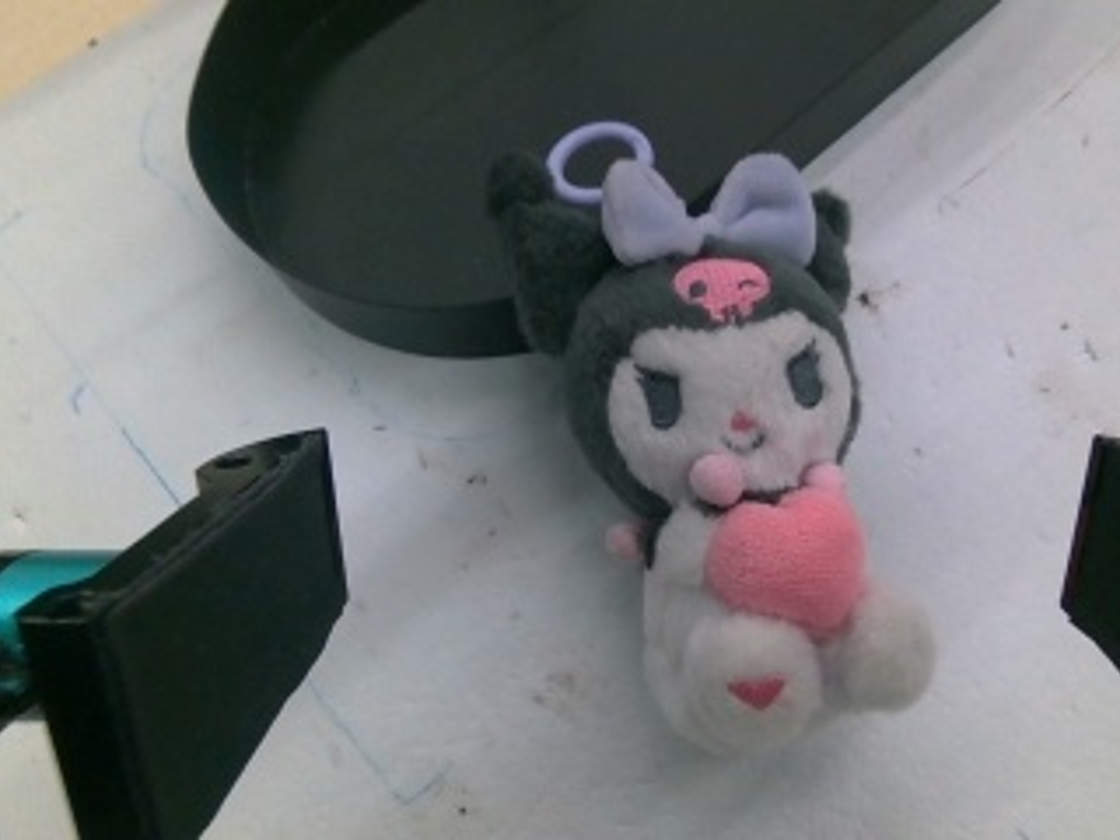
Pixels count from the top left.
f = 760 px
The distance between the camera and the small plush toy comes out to 14.7 centimeters.
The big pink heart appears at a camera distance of 12.8 centimeters.
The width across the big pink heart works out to 2.7 centimeters.
